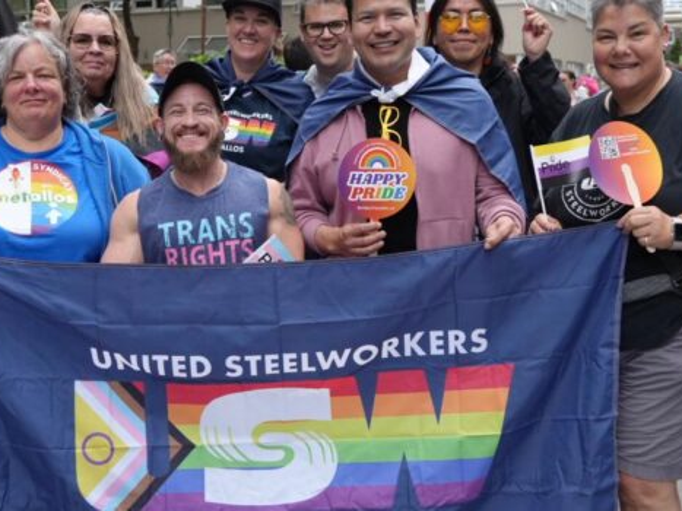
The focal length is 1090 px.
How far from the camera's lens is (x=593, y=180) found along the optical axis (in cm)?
322

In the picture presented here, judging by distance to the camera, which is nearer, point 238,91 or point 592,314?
point 592,314

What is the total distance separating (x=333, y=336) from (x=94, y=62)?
6.22 feet

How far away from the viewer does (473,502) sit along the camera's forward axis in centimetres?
318

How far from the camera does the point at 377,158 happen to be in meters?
3.24

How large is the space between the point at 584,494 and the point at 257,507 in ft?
3.12

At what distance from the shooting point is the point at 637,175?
3.09 metres

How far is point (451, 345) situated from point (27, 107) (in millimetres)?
1537

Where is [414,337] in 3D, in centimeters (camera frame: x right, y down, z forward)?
(21, 24, 318)

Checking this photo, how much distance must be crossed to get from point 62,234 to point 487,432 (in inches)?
57.3

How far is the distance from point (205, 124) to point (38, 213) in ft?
2.01

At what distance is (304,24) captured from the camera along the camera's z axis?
458cm

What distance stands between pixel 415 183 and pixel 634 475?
3.55ft

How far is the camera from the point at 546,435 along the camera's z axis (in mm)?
3195

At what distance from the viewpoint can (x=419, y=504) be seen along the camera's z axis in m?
3.17

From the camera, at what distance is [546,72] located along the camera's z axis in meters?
4.60

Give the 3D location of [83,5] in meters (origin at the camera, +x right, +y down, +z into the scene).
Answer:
(-1.08, -1.05, 4.56)

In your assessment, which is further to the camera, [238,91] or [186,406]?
[238,91]

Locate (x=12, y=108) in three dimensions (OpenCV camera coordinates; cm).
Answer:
(-105, -47, 347)

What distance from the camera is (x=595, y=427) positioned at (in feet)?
10.4
